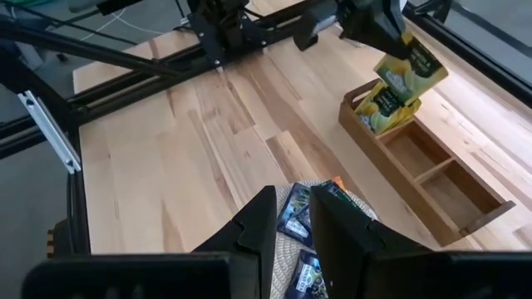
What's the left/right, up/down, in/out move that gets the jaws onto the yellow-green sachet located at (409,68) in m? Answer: Right 0.149 metres; up 0.035 metres; forward 0.225 metres.
